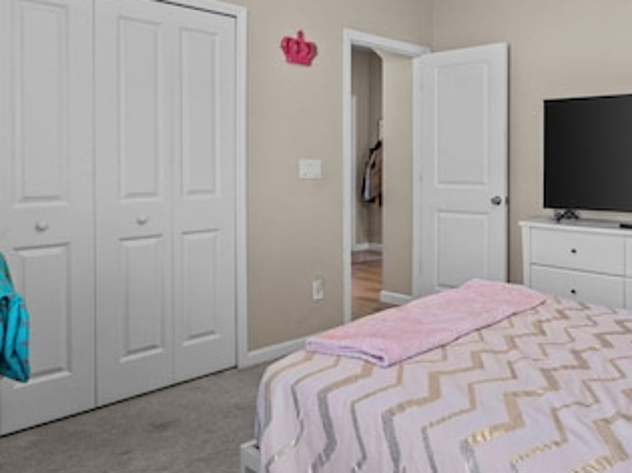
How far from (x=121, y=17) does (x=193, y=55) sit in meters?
0.40

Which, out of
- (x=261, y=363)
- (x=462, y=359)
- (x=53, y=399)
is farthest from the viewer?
(x=261, y=363)

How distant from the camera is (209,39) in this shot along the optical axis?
137 inches

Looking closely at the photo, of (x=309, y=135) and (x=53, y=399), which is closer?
(x=53, y=399)

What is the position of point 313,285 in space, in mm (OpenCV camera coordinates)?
(15, 308, 4114)

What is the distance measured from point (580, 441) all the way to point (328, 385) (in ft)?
2.20

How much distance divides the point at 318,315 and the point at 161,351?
3.43 feet

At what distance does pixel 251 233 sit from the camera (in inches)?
149

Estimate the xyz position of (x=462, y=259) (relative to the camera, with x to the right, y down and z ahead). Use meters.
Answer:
(1.07, 0.17, 4.36)

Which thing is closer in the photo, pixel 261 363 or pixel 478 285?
pixel 478 285

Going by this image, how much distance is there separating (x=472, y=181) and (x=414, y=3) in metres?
1.45

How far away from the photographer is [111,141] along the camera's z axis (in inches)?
127

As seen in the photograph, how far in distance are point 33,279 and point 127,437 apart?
32.4 inches

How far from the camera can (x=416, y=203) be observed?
4681mm

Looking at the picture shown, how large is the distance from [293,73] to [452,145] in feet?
4.21

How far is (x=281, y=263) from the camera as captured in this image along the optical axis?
3950 millimetres

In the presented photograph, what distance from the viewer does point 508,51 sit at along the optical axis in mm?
4063

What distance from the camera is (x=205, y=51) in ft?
11.4

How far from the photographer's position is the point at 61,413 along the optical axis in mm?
3232

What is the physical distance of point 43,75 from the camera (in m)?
2.99

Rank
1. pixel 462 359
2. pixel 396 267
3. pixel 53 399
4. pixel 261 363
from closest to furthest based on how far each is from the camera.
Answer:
pixel 462 359
pixel 53 399
pixel 261 363
pixel 396 267

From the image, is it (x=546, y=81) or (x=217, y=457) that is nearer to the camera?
(x=217, y=457)

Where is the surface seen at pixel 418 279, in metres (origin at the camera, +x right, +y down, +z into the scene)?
(0.81, 0.33, 4.72)
